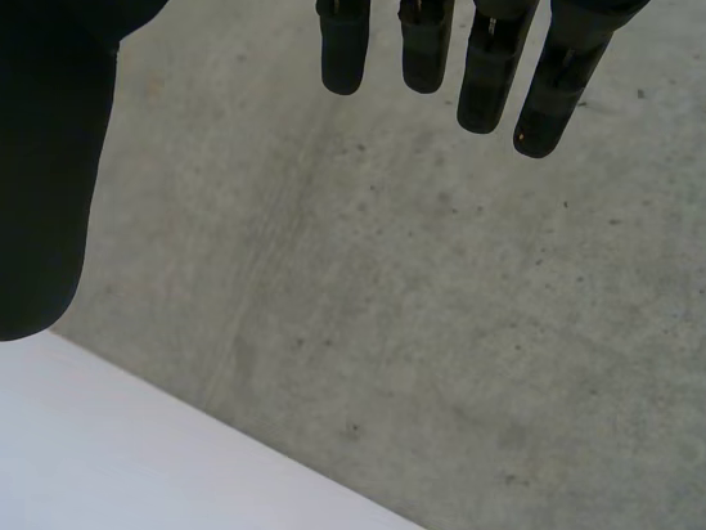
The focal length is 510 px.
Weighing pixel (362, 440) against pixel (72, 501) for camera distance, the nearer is pixel (72, 501).
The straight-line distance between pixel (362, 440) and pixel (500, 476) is 179 millimetres.
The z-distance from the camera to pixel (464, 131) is 653 millimetres.
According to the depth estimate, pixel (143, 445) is 568 millimetres from the camera.
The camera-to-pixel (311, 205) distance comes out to 691 millimetres.
